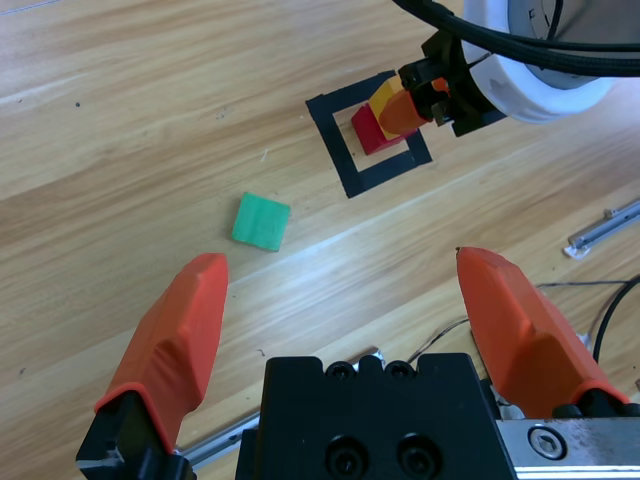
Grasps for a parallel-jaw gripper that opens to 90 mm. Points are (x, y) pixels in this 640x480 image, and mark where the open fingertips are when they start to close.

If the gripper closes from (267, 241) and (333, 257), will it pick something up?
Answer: No

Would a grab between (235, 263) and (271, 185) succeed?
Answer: Yes

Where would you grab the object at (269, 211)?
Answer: [[224, 215], [291, 235]]

